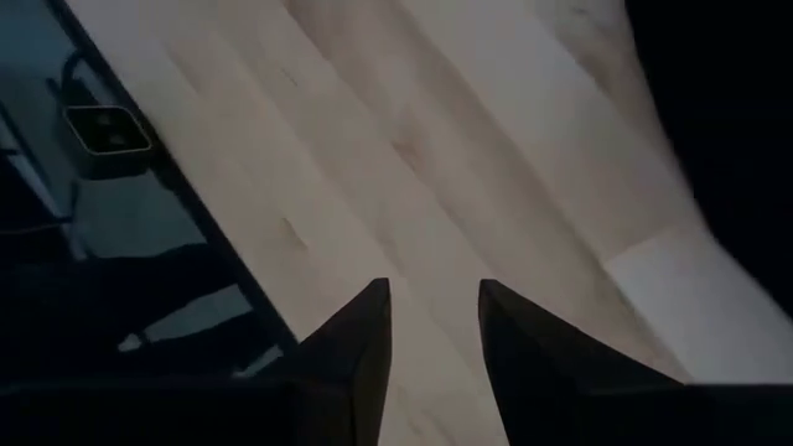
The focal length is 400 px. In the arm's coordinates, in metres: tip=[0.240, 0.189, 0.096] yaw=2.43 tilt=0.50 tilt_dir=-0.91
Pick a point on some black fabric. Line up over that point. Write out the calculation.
Black fabric: pixel (711, 43)
Going straight down, the gripper lands at: (521, 212)
Error right in the image ≈ 0.066 m
Error up in the image ≈ 0.074 m
Image right, in the arm's axes = (cos(yaw), sin(yaw)) = (cos(2.43), sin(2.43)) = (-0.757, 0.653)
Image up, in the arm's axes = (-sin(yaw), cos(yaw)) = (-0.653, -0.757)
Move = error right · image right + error up · image up = 0.066 · (-0.757, 0.653) + 0.074 · (-0.653, -0.757) = (-0.098, -0.013) m
New position = tip + move = (0.240, 0.189) + (-0.098, -0.013) = (0.142, 0.176) m
Distance to move = √((-0.098)² + (-0.013)²) = 0.099 m
Already lined up (within 0.02 m)? 0.099 ≥ 0.02, so no
